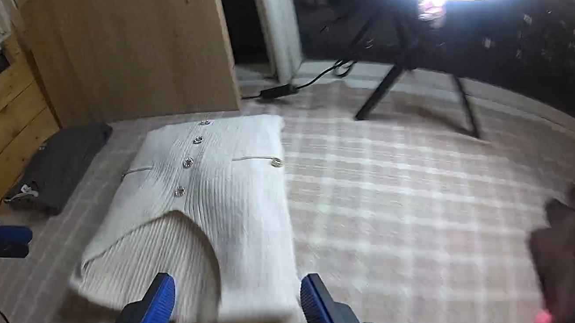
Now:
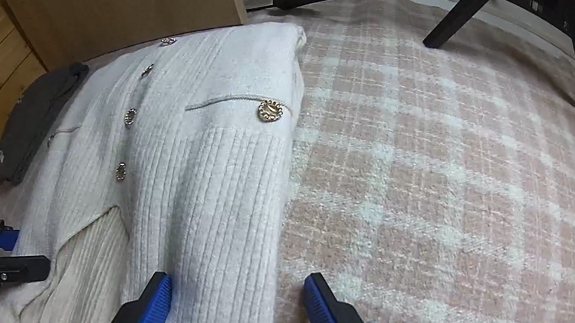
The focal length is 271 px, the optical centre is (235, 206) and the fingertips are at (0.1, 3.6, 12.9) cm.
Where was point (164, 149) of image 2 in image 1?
[225, 180]
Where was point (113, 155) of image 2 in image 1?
[174, 182]
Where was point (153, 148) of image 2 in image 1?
[217, 179]
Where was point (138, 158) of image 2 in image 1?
[209, 184]
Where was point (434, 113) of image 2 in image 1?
[356, 158]
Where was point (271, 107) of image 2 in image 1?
[273, 161]
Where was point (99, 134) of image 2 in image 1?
[164, 172]
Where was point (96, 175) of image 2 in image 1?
[161, 193]
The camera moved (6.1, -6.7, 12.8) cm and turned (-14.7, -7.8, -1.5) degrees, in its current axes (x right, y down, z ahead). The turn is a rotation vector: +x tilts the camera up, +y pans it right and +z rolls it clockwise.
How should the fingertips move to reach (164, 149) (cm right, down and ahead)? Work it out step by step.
Same point in image 1: (225, 180)
Lens distortion: small
With the camera's turn undone = (225, 180) rotated by (14.7, 7.8, 1.5) degrees = (264, 106)
Shift in x = 264 - 164 = 100 px
Pixels from centre = 264 - 235 = 29 px
Depth = (focal length * move right - pixels from centre * move ahead) / shift = (271 * 6.1 - 29 * 12.8) / 100 = (1653.1 - 371.2) / 100 = 1281.9 / 100 = 12.8 cm
Right of the camera: about -3.5 cm
Down from the camera: about -2.8 cm
From the fingertips = (right, down, depth) - fingertips = (-3.5, -2.8, 12.8) - (0.1, 3.6, 12.9) = (-3.6, -6.4, -0.1) cm
Would closing now pinch that exact spot? no
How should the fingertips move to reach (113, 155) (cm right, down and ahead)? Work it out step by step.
Same point in image 1: (174, 182)
Lens distortion: too large to triangulate
Depth: about 15.8 cm
Right of the camera: about -7.8 cm
Down from the camera: about -3.3 cm
From the fingertips = (right, down, depth) - fingertips = (-7.8, -3.3, 15.8) - (0.1, 3.6, 12.9) = (-7.9, -6.9, 2.9) cm
Would closing now pinch that exact spot? no
